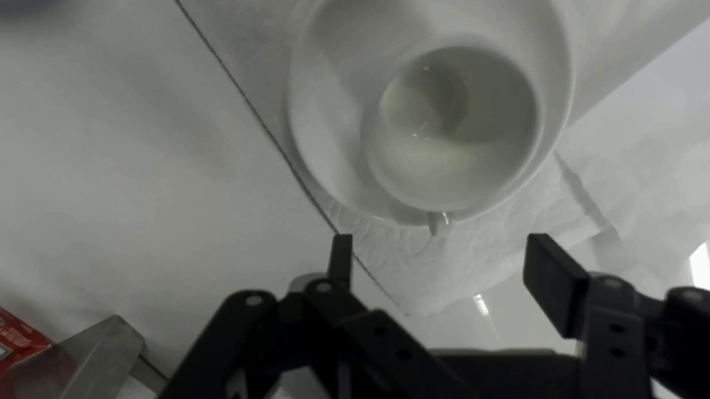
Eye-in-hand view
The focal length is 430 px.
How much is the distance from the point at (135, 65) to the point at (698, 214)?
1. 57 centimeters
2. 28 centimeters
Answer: 2. 28 centimeters
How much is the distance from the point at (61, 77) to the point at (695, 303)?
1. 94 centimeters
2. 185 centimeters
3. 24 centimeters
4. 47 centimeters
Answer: 3. 24 centimeters
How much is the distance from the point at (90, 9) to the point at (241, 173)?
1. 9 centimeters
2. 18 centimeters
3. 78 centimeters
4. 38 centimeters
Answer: 1. 9 centimeters
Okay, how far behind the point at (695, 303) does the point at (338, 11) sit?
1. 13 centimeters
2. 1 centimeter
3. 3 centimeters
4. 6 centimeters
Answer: 4. 6 centimeters
